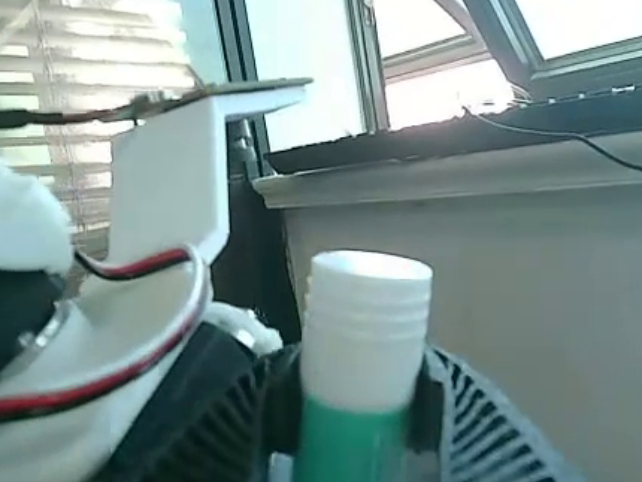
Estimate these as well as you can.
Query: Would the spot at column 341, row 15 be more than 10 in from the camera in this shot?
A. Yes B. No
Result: A
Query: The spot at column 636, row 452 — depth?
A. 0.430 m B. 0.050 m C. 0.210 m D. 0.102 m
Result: A
